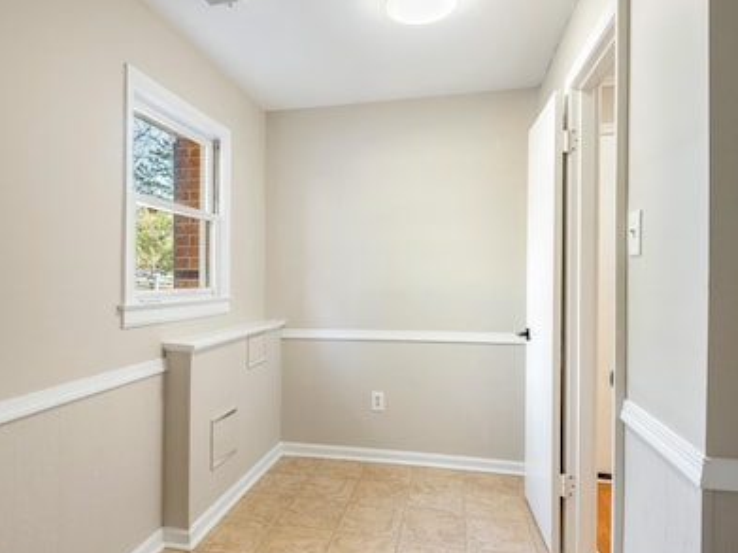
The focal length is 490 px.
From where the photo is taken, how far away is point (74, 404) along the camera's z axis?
66.4 inches

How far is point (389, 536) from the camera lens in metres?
2.43

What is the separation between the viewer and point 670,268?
1213mm

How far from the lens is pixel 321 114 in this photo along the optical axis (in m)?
3.39

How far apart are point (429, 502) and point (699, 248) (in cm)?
220

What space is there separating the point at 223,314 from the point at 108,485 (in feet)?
3.74

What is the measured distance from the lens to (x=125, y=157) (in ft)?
6.38

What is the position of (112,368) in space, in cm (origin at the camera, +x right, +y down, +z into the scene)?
(-104, 37, 189)

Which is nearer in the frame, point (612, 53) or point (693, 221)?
point (693, 221)

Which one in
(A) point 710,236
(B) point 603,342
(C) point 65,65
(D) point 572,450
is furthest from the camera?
(B) point 603,342

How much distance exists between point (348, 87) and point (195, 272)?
151 centimetres

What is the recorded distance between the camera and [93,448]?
5.90 ft

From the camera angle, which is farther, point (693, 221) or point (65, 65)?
point (65, 65)

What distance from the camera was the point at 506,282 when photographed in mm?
3240

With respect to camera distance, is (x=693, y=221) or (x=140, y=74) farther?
(x=140, y=74)

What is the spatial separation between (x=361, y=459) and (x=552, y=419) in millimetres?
1497

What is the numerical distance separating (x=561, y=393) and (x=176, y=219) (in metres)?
2.11

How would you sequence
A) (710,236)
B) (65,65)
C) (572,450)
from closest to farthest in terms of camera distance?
(710,236) → (65,65) → (572,450)

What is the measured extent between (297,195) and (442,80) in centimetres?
124

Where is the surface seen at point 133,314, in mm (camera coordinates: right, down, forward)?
(-1011, 156, 2003)

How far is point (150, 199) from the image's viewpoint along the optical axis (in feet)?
7.27

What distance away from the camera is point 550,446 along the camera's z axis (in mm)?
2358

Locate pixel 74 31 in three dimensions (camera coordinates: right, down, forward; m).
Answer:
(-1.08, -0.90, 1.64)
